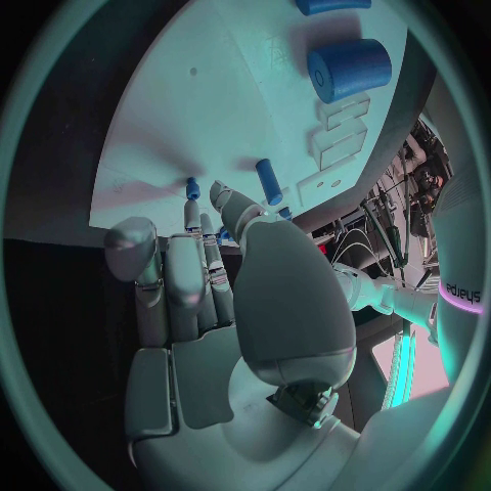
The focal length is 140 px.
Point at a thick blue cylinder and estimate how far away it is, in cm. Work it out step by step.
Pixel: (273, 193)
Edges: (261, 160), (276, 203)
Size in the image = √((276 - 261)² + (203 - 160)²) = 46 px
Real size ≈ 4.2 cm
Distance = focal length · real size / size in the image = 140 · 4.2 / 46 = 12.8 cm
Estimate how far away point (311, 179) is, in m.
0.203
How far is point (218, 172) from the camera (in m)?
0.143
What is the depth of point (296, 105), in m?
0.093
